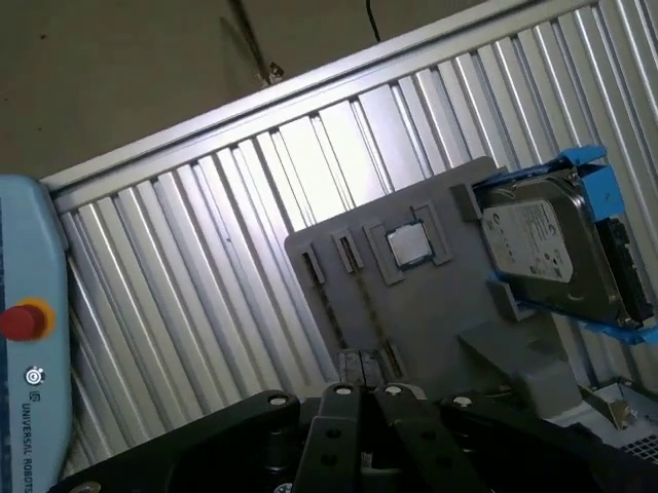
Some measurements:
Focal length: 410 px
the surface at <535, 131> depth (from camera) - 375 millimeters
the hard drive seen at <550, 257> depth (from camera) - 274 millimeters
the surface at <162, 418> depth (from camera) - 383 millimeters
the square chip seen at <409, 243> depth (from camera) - 359 millimeters
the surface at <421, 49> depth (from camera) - 371 millimeters
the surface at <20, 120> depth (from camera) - 1152 millimeters
